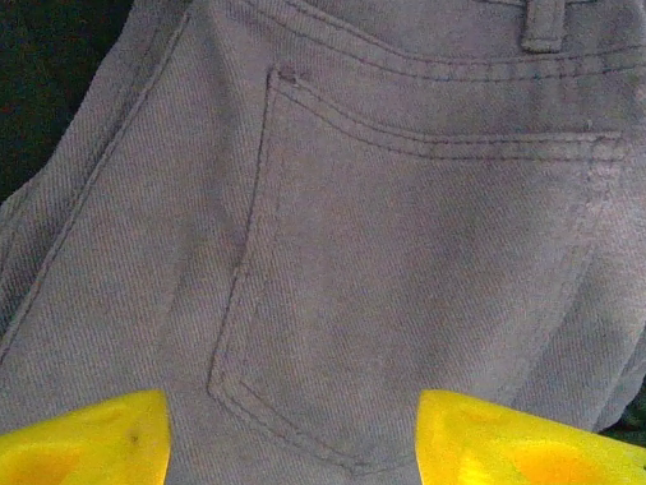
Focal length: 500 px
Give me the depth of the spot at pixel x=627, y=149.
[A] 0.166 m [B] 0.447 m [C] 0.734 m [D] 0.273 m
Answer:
[A] 0.166 m
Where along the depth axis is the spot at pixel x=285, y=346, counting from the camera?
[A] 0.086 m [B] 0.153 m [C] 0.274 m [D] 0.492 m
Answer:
[B] 0.153 m
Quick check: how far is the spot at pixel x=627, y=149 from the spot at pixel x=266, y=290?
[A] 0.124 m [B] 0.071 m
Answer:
[A] 0.124 m
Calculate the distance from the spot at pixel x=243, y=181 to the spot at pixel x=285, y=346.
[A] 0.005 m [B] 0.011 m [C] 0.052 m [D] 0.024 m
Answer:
[C] 0.052 m
